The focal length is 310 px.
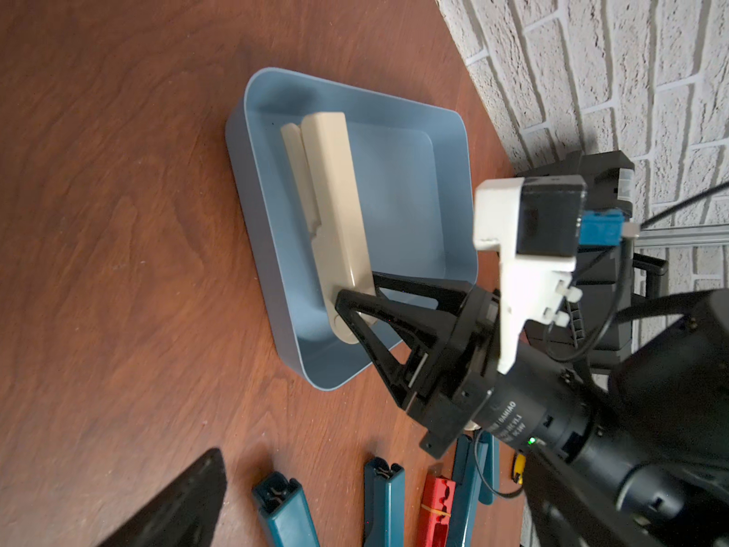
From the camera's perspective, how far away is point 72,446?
0.500 ft

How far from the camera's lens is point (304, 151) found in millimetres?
197

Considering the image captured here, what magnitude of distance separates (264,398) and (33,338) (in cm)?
12.2

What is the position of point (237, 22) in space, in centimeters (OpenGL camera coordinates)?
(-8.2, 15.2, -20.7)

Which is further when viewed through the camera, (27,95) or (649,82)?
(649,82)

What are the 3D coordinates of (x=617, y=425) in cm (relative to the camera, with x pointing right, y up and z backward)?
(13.7, -7.7, -15.7)

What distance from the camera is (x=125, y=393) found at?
166mm

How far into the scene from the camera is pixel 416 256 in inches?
13.86

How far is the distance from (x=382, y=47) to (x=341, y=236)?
221 millimetres

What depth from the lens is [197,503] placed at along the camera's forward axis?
79 mm

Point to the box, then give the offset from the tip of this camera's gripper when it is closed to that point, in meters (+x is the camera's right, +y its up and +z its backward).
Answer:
(402, 190), offset (0.037, 0.136, -0.237)

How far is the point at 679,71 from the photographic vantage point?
416mm

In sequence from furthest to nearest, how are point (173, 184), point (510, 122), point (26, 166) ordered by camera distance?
1. point (510, 122)
2. point (173, 184)
3. point (26, 166)

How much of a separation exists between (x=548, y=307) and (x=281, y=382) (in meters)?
0.185

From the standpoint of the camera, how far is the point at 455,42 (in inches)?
18.05

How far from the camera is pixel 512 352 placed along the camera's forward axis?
156mm

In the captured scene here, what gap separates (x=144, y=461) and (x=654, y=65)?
2.281ft
